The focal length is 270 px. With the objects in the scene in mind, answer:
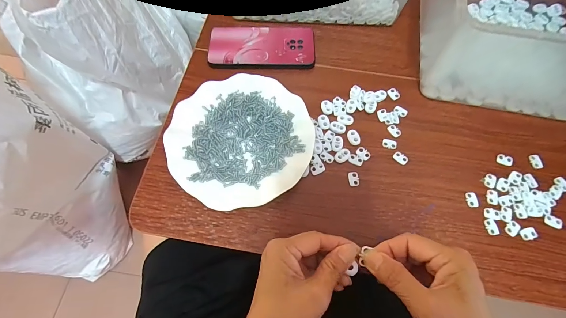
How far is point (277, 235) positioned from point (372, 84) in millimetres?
260

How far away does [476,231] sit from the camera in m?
0.328

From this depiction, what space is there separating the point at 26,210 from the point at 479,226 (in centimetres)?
82.8

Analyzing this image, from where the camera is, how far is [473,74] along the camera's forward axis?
403 millimetres

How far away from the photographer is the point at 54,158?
0.544m

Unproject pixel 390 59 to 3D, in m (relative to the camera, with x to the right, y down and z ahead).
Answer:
(0.170, -0.158, 0.432)

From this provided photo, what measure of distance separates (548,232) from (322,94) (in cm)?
32.3

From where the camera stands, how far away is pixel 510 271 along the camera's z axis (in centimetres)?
30.9

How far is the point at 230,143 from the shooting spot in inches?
14.32

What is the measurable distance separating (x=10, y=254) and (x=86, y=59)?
0.437m

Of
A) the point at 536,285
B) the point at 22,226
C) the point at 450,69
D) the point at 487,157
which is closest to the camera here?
the point at 536,285

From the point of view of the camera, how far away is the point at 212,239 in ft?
1.060

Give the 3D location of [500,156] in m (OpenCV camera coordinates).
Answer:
(0.288, -0.003, 0.362)

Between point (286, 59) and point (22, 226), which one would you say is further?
point (22, 226)

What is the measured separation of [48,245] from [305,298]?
0.691 metres

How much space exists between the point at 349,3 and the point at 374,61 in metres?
0.099

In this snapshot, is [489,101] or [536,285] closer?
[536,285]

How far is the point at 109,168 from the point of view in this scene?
69.8cm

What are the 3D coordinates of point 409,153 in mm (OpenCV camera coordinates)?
(170, -8, 368)

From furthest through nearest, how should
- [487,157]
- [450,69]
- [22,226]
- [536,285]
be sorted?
[22,226]
[450,69]
[487,157]
[536,285]

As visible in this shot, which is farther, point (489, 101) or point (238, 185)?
point (489, 101)

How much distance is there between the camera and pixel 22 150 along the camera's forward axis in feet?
1.526

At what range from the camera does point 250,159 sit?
1.170 feet
